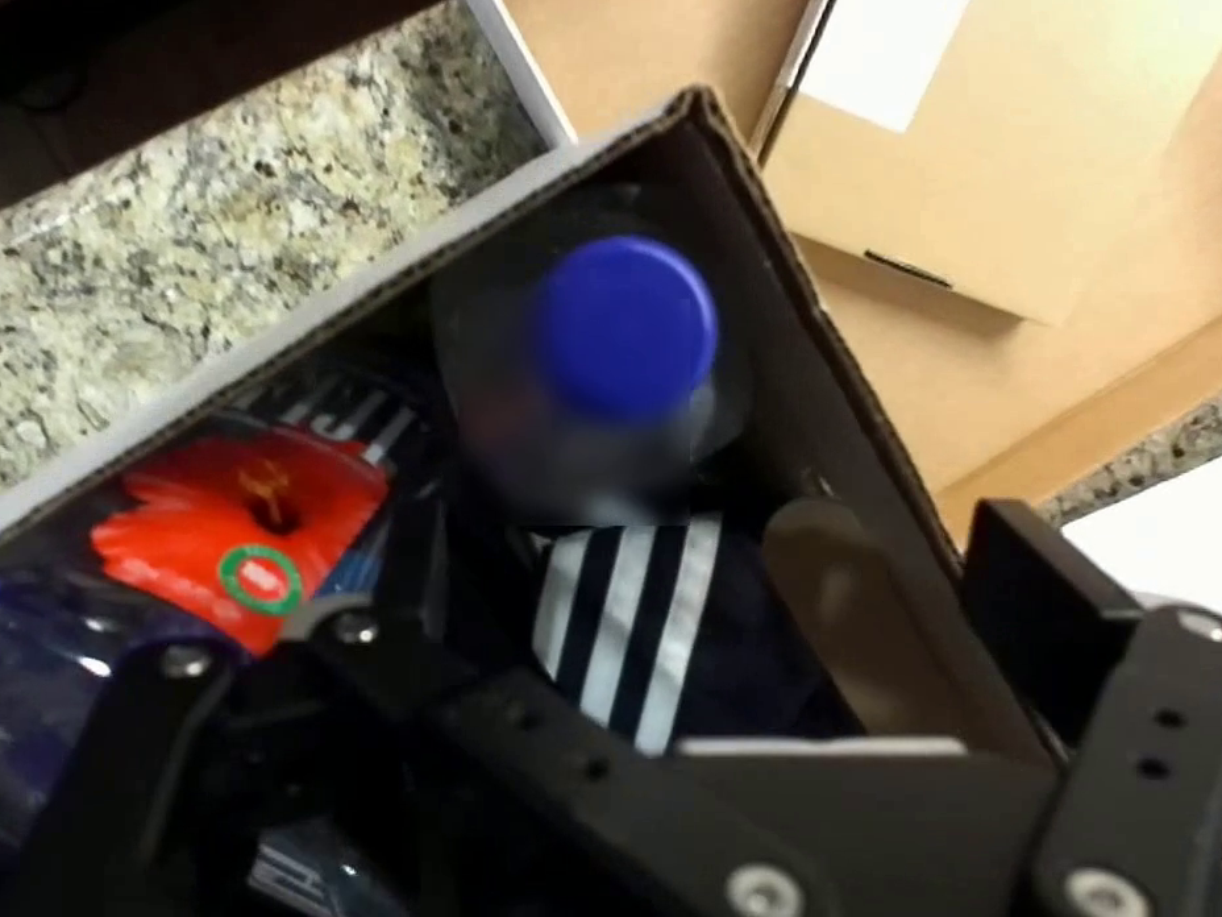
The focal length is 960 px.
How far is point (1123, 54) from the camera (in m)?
0.392
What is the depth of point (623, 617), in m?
0.294
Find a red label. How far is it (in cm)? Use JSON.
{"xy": [244, 521], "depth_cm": 18.9}
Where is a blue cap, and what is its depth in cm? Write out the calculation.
Location: (628, 326)
Edges: (627, 236), (627, 423)
Span in the image = 423 - 236 = 187 px
Actual span ≈ 3.0 cm
Distance = focal length · actual span / span in the image = 960 · 3.0 / 187 = 15.4 cm
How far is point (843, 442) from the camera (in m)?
0.208
